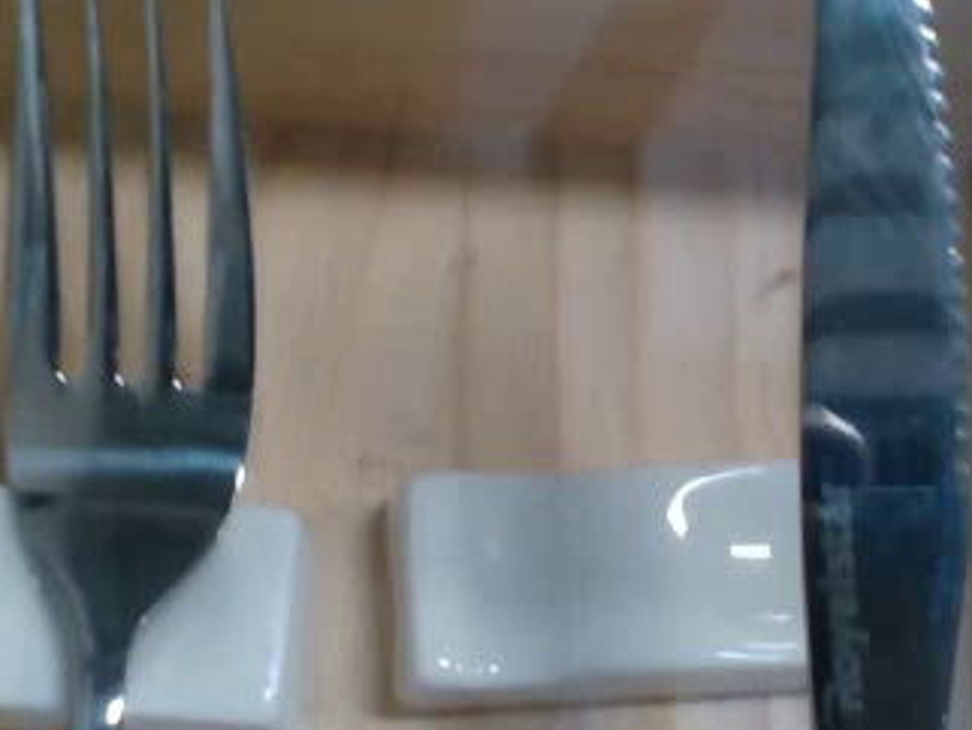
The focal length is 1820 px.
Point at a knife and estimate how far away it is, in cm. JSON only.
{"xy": [882, 423], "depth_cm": 16.4}
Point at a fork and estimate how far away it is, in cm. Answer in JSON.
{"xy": [125, 475], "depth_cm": 24.4}
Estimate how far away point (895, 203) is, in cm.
16.1
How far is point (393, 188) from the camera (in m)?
0.282
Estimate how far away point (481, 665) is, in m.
0.251
